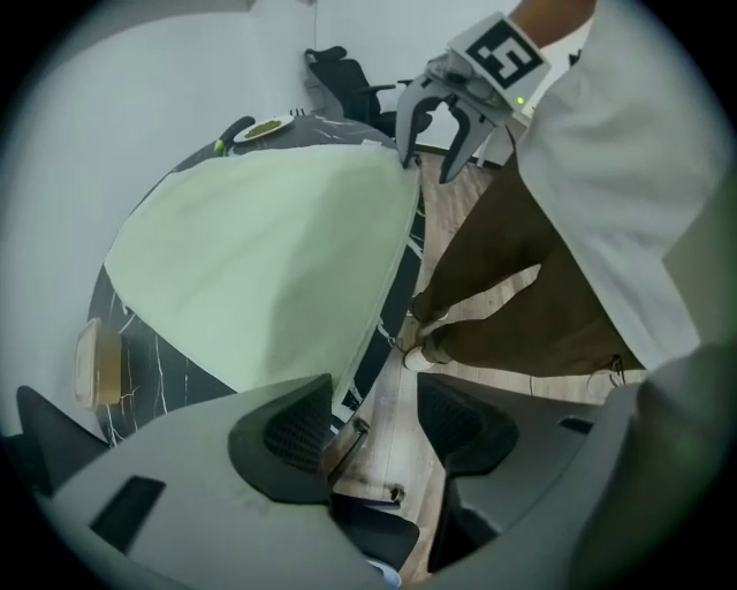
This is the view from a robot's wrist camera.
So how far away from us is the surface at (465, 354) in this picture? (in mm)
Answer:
400 mm
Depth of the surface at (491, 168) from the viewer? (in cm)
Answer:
142.0 cm
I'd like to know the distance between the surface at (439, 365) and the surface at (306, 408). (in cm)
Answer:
84.5 cm
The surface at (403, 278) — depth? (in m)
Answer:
0.135 m
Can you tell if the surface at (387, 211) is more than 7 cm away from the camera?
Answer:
Yes
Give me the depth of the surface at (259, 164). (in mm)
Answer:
207 mm
